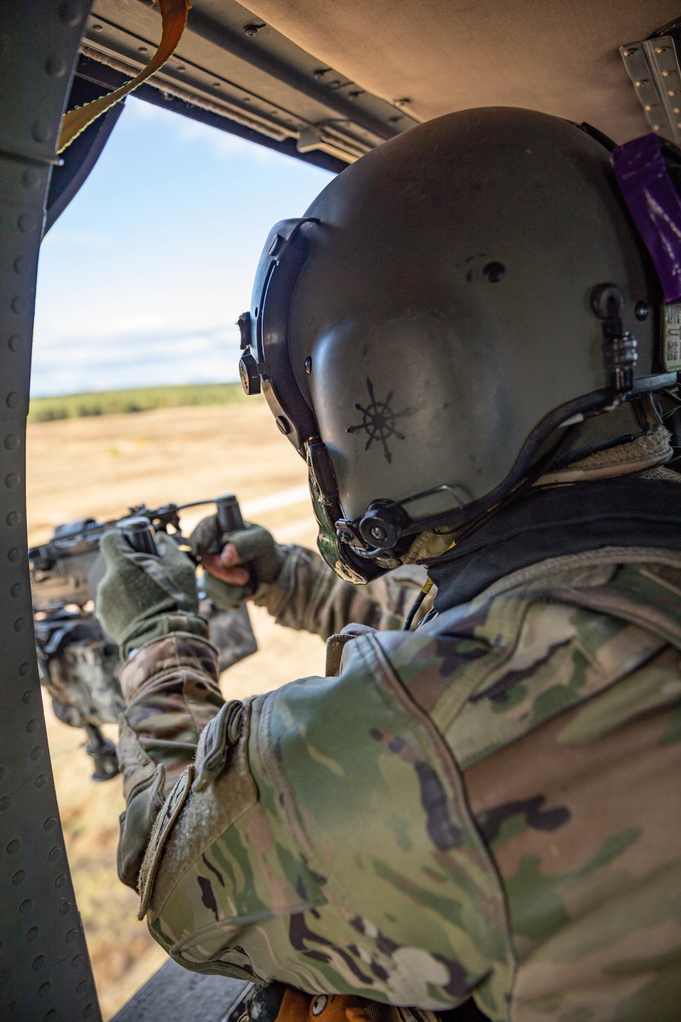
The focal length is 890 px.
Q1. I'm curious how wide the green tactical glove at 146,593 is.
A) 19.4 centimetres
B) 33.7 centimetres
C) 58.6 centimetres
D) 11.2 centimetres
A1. D

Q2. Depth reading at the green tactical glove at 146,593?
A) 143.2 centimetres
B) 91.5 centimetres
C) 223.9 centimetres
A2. B

